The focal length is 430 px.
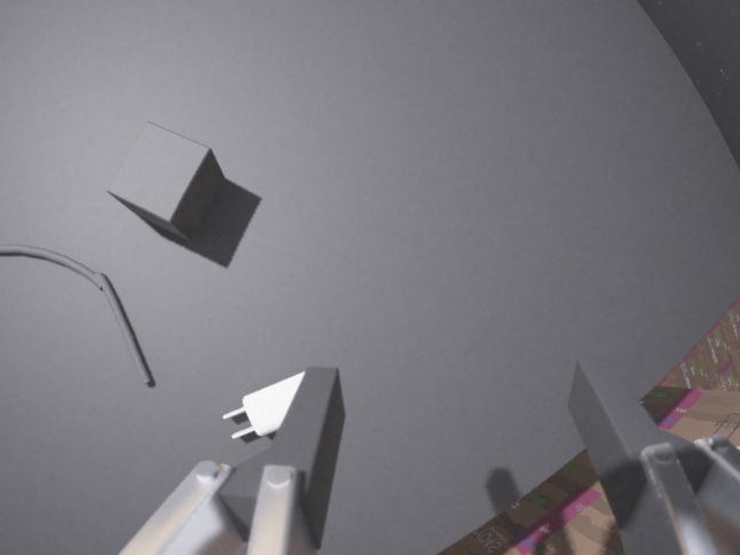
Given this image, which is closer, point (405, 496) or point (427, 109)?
point (405, 496)

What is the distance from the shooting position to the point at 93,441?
23.2 cm

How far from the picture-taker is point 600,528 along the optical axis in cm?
42.4

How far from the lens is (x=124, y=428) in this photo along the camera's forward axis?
0.777 feet

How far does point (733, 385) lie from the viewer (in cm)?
132.8

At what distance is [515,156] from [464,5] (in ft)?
0.489

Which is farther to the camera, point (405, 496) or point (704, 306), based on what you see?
point (704, 306)

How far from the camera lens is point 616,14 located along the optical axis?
347 mm

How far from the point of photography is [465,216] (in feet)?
0.941

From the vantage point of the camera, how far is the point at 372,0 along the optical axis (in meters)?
0.304

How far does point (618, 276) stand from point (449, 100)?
0.620 ft

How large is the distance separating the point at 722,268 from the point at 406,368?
32.6cm

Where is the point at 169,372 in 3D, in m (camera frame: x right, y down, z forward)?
(-0.126, 0.059, 0.247)

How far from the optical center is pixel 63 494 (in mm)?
222

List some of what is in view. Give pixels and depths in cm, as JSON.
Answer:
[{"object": "plug", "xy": [267, 406], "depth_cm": 23.7}]

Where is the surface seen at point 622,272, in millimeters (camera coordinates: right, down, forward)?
(198, -4, 300)

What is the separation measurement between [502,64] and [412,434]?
28.9 centimetres
